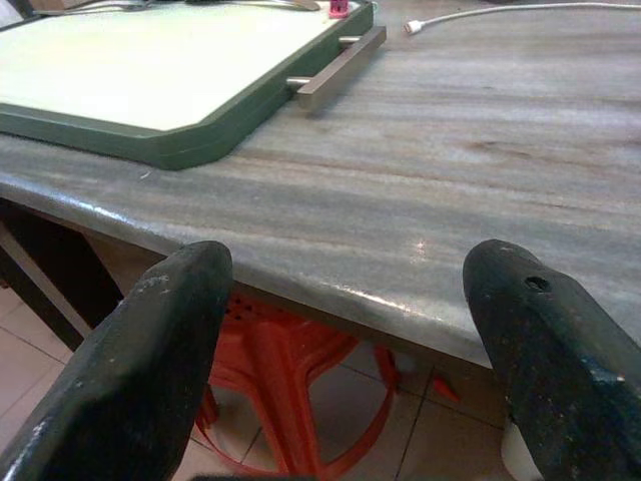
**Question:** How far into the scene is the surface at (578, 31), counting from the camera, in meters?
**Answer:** Estimated at 0.324 m.

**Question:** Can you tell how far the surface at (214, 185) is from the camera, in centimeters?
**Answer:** It's about 21.3 cm away.

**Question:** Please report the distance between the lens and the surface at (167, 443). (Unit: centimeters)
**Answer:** Approximately 6.8 cm.

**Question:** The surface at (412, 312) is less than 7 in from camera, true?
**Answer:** yes

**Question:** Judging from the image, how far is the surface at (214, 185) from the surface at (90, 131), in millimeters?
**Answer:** 89 mm or so.

